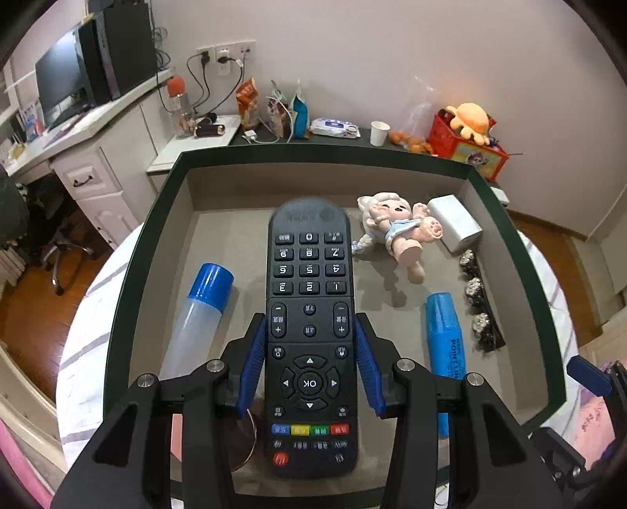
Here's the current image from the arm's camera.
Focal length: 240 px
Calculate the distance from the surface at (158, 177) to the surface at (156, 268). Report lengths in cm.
Approximately 79.4 centimetres
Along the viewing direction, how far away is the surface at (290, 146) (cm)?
Approximately 17.9 centimetres
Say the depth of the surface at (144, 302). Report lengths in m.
Approximately 0.122 metres
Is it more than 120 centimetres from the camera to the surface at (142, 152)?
No
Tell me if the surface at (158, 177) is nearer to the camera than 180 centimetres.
Yes
